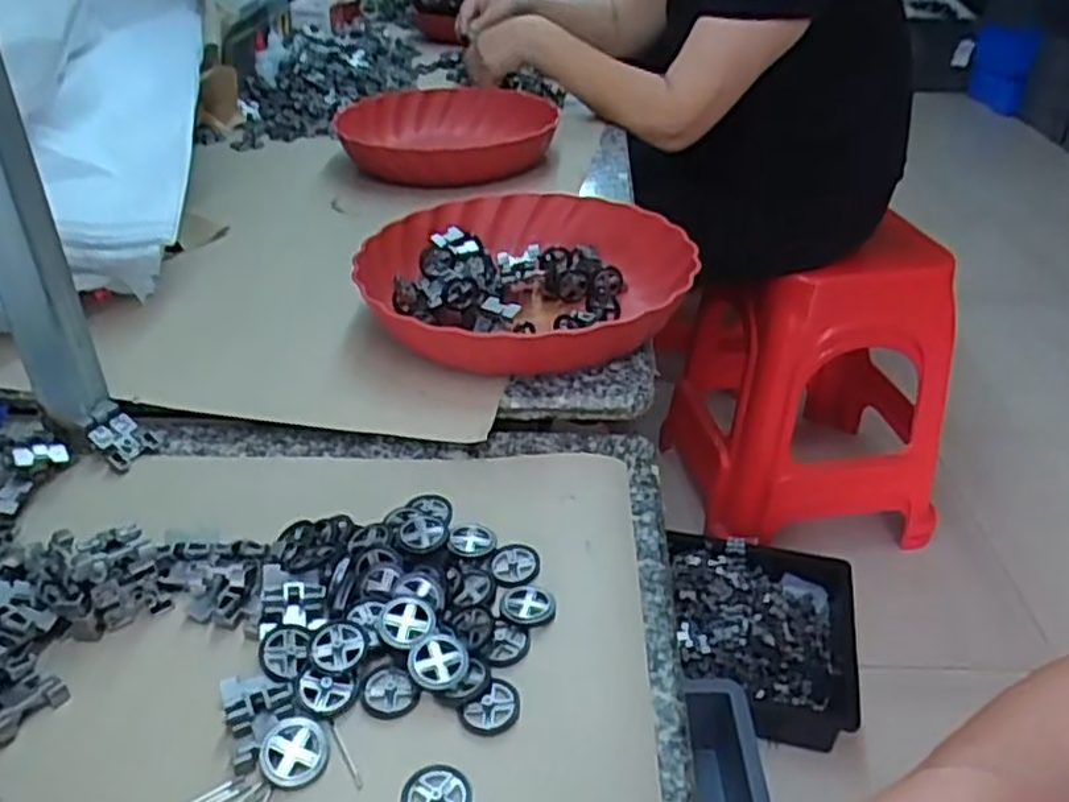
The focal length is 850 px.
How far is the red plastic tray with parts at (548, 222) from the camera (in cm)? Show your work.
Endpoints: (352, 266), (701, 266)
Actual size ≈ 26.3 cm
Apparent size = 701 − 352 = 349 px
Depth = focal length × actual size ÷ apparent size = 850 × 26.3 ÷ 349 = 64.1 cm
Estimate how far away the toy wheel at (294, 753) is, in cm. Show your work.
Endpoints: (294, 716), (294, 790)
Actual size ≈ 3.1 cm
Apparent size = 790 − 716 = 74 px
Depth = focal length × actual size ÷ apparent size = 850 × 3.1 ÷ 74 = 35.6 cm
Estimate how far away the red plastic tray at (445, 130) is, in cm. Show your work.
Endpoints: (335, 130), (556, 130)
Actual size ≈ 24.3 cm
Apparent size = 556 − 335 = 221 px
Depth = focal length × actual size ÷ apparent size = 850 × 24.3 ÷ 221 = 93.5 cm
